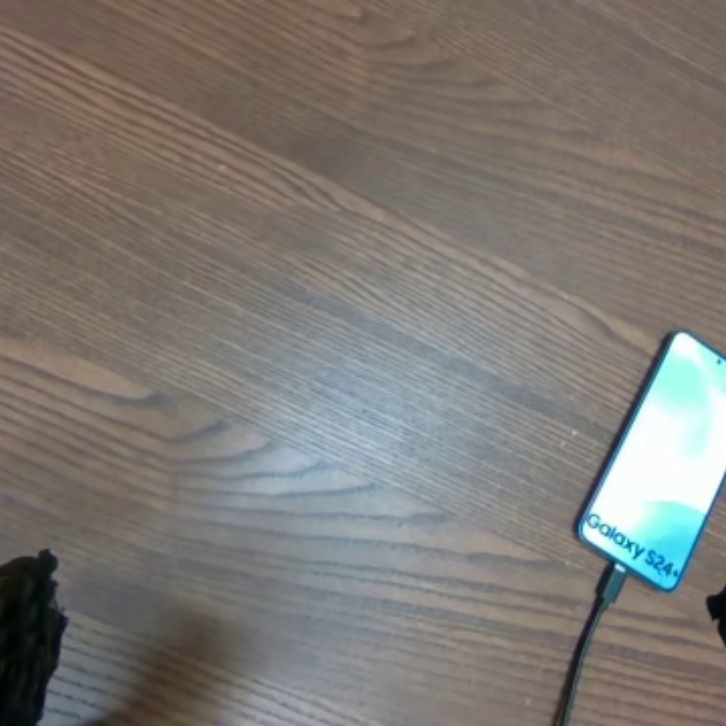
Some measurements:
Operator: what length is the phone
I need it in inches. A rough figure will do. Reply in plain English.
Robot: The overall length of the phone works out to 6 inches.
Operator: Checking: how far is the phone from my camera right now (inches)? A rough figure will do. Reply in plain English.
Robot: From the lens, the phone is about 16 inches away.
